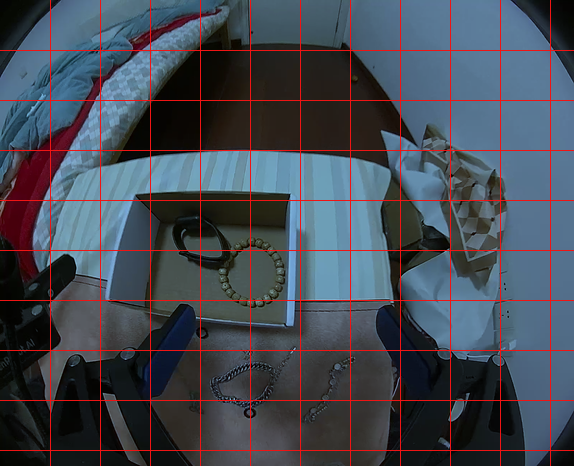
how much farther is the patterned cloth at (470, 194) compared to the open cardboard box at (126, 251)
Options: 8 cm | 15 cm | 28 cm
28 cm
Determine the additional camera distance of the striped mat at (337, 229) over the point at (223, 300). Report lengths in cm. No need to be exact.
4 cm
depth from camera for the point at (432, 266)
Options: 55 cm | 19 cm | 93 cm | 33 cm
55 cm
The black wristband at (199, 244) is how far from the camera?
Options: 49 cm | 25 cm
25 cm
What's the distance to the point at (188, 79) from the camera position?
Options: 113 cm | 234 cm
113 cm
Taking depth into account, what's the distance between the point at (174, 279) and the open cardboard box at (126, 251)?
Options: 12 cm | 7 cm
7 cm
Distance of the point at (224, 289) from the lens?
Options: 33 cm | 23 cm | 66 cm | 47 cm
23 cm
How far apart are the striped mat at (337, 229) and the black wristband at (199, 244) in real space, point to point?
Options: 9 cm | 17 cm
17 cm
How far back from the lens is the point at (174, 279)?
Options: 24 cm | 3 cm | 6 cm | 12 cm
24 cm
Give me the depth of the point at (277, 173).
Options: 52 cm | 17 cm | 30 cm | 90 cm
30 cm
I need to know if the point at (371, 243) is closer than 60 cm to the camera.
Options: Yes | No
Yes
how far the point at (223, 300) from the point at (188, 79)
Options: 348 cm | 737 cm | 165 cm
165 cm
